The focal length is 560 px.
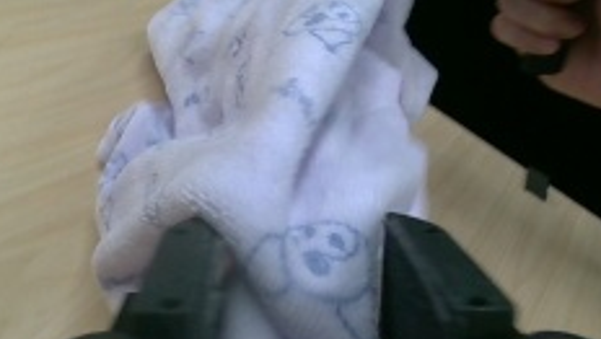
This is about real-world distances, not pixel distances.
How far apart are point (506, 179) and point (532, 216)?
0.04 metres

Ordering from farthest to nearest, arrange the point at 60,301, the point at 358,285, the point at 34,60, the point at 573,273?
the point at 573,273, the point at 34,60, the point at 60,301, the point at 358,285

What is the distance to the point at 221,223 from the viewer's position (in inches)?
4.08

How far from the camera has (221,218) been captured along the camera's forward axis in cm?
10.4

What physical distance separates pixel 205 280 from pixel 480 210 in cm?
38.1

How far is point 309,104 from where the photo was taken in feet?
0.43

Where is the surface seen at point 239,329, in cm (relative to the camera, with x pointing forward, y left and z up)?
(10.3, 1.1, -3.0)

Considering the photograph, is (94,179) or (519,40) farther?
(519,40)

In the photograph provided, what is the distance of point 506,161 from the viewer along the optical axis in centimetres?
52.3

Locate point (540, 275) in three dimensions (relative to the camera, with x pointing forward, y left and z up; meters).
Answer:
(0.398, -0.164, -0.074)

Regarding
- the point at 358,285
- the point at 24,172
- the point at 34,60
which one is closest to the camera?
the point at 358,285

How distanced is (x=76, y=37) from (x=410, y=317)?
0.36 metres

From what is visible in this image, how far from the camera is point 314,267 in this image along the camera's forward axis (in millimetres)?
100

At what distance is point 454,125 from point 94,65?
32.5cm

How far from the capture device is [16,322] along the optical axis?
20.7 centimetres

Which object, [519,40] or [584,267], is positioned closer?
[519,40]

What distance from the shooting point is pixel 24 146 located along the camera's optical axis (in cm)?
28.4

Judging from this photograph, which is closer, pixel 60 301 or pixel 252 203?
pixel 252 203

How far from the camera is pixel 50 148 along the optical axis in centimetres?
29.1

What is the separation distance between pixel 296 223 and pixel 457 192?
353mm

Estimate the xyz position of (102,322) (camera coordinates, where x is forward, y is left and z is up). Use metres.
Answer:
(0.223, 0.083, -0.064)

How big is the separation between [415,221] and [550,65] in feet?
0.94

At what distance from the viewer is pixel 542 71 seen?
0.36 metres
